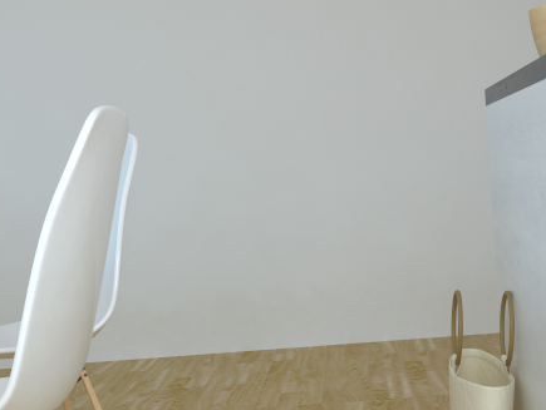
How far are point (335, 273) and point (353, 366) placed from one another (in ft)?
2.18

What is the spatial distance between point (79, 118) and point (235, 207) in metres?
0.79

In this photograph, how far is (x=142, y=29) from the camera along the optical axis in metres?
4.96

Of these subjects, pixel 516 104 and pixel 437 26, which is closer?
pixel 516 104

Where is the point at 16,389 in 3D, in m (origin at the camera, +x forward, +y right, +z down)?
(1.49, -0.34, 0.24)

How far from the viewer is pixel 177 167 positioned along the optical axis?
4.98 m

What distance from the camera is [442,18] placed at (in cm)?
487

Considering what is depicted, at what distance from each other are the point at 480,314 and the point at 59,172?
6.46 ft

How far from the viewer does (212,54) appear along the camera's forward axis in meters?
4.95

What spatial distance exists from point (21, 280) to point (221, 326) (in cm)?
91

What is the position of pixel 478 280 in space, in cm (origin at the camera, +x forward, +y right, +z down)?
(490, 92, 34)

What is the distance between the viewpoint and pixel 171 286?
499cm

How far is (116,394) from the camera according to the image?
421 centimetres

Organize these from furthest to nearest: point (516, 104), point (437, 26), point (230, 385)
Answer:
point (437, 26) → point (230, 385) → point (516, 104)

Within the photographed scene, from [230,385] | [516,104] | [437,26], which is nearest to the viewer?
[516,104]

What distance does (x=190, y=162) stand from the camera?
4.97m

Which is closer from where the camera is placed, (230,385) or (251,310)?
(230,385)

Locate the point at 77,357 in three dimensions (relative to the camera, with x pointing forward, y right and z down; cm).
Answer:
(168, -29, 23)

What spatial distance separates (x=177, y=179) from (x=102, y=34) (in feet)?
2.34

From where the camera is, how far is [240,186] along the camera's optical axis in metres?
4.96

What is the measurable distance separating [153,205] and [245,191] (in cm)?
41

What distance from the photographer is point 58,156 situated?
5.01 meters
